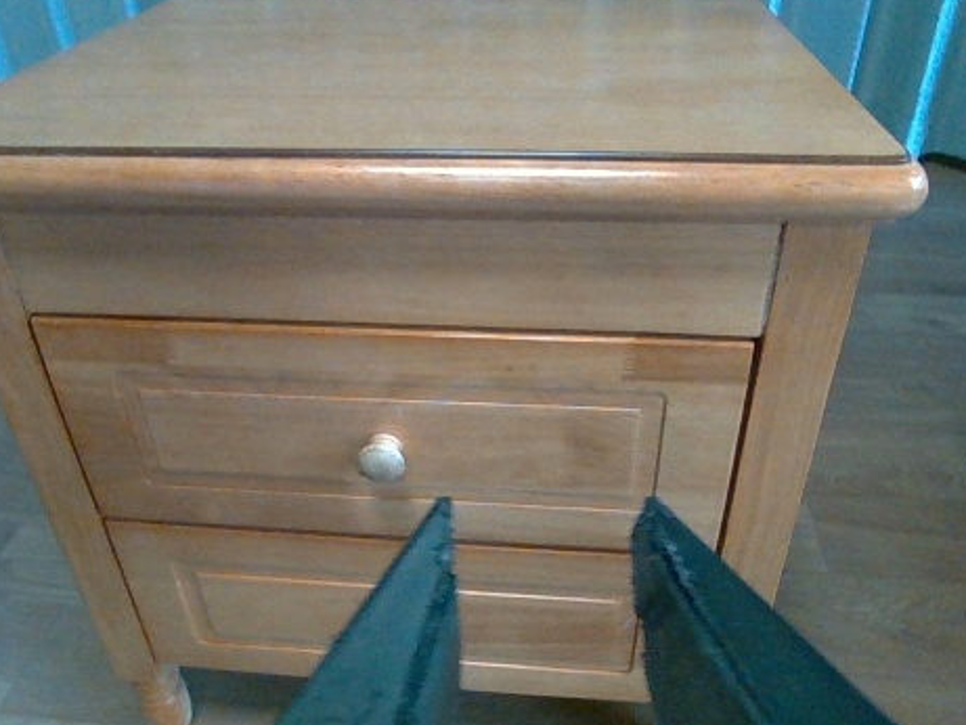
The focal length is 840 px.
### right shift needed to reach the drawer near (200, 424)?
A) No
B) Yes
A)

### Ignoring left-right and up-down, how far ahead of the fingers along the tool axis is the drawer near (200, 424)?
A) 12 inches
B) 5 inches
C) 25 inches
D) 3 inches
A)

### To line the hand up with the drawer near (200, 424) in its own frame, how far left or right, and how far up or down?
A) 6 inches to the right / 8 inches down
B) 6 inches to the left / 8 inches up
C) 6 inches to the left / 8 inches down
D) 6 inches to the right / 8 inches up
C)

